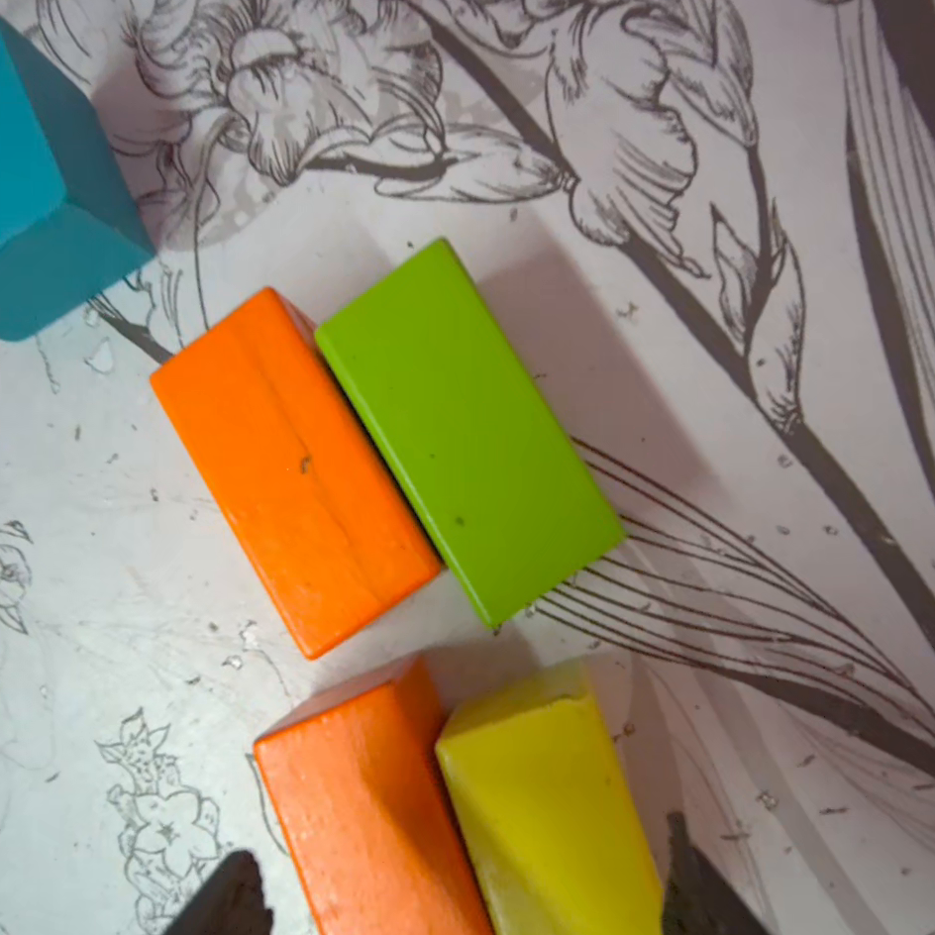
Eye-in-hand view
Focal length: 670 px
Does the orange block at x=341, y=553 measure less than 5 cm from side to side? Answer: Yes.
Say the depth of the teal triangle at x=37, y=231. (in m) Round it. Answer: 0.13 m.
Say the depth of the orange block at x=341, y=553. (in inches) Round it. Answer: 5 in.
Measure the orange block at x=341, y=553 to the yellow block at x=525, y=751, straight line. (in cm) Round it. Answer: 5 cm.
